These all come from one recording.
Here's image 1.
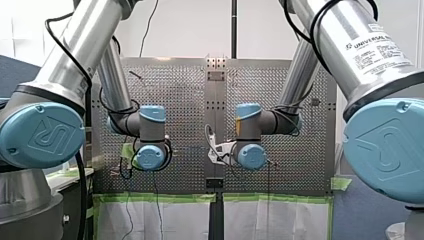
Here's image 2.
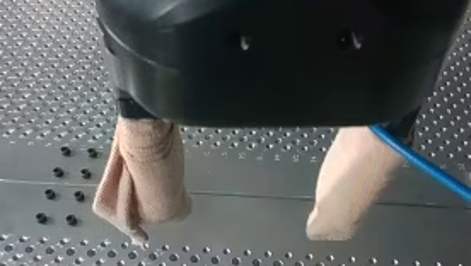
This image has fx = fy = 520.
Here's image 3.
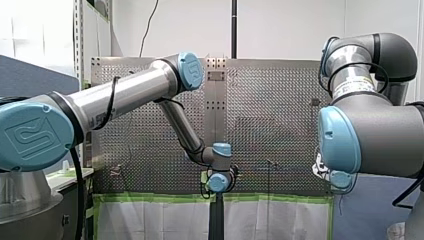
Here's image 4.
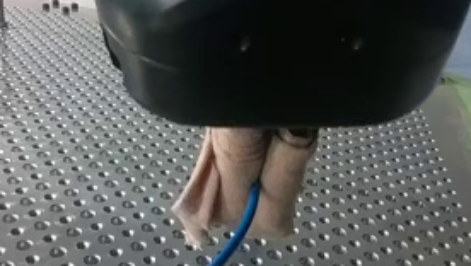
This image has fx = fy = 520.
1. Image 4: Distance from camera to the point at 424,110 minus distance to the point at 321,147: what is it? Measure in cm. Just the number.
12.5
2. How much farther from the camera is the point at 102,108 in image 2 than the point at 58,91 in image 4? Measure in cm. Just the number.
13.1
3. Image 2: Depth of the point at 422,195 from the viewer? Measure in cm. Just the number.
54.4
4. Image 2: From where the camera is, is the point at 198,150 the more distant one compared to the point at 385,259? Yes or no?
yes
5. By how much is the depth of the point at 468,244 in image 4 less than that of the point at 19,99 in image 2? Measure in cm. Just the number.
28.2
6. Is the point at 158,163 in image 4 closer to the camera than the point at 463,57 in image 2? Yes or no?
yes
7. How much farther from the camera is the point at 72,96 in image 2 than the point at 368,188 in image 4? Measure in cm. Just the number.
23.5
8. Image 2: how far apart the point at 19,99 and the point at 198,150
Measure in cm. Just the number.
23.5
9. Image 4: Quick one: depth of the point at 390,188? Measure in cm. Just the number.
40.9
